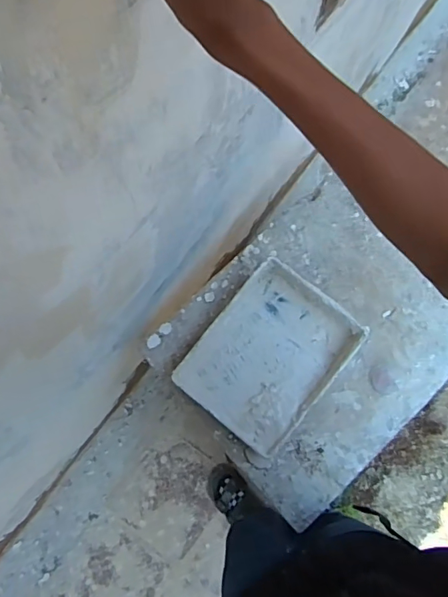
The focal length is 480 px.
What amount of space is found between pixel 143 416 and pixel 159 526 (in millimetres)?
352

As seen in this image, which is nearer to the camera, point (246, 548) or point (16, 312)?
point (16, 312)

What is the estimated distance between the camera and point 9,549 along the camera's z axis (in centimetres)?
150.7

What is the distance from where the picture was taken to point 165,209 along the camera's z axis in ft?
2.775

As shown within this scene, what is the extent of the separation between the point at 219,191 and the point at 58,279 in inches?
19.26

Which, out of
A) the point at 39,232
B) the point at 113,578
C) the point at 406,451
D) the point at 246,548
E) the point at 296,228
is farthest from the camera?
the point at 406,451

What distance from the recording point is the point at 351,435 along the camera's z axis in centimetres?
109.5

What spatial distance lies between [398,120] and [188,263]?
1190 millimetres

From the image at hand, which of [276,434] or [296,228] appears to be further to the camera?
[296,228]

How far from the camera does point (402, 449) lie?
1.760 metres

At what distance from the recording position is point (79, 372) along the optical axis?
3.338ft

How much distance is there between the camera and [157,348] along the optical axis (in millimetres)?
1103

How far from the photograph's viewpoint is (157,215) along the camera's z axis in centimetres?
83.2

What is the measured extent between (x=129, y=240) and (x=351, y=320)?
52.4 centimetres

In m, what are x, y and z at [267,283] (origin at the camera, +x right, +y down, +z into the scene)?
(0.104, -0.036, 1.136)

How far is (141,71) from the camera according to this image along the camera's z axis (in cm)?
54.8

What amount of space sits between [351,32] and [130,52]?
855 mm

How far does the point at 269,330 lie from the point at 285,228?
0.255 m

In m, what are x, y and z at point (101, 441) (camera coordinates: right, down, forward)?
(-0.401, 0.468, 1.569)

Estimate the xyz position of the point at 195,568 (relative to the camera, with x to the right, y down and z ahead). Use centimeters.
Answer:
(-9.3, 86.9, 154.0)

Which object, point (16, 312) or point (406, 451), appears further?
point (406, 451)

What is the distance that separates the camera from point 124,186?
0.680 m

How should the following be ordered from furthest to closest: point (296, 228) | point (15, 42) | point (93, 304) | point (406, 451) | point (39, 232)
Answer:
point (406, 451) > point (296, 228) > point (93, 304) > point (39, 232) > point (15, 42)
